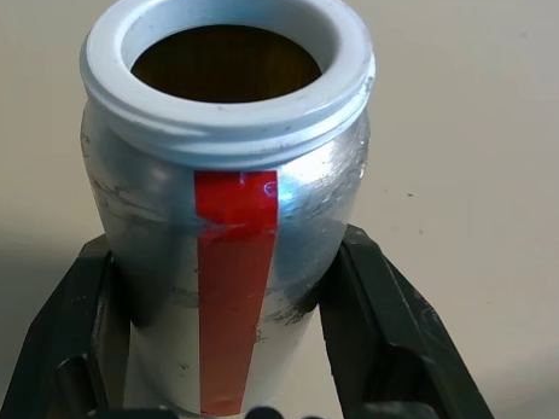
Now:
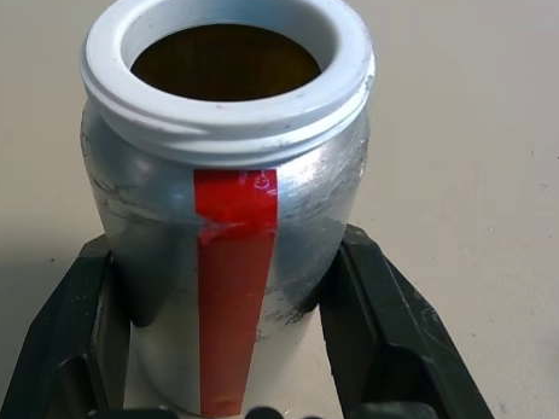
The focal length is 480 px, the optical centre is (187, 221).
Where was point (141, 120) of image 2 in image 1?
moved
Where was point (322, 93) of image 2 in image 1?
on the gripper
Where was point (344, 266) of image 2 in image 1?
on the gripper
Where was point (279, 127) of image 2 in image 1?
moved
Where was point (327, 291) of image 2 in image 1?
on the gripper
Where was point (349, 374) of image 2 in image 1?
on the gripper
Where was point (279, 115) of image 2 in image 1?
moved
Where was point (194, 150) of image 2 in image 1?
moved
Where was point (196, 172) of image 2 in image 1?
moved
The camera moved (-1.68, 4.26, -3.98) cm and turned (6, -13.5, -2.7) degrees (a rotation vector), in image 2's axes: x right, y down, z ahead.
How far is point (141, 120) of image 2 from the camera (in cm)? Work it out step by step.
Match in image 1: it moved, so can't triangulate
Depth by eye: about 6.6 cm
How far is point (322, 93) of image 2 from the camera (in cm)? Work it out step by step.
Match in image 1: it moves with the camera, so can't triangulate
Depth by eye: about 6.6 cm
